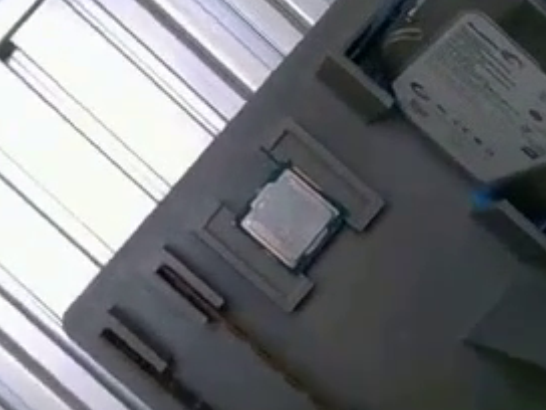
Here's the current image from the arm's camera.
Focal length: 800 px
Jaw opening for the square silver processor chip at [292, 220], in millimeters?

35

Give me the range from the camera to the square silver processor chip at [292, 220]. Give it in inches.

13.4

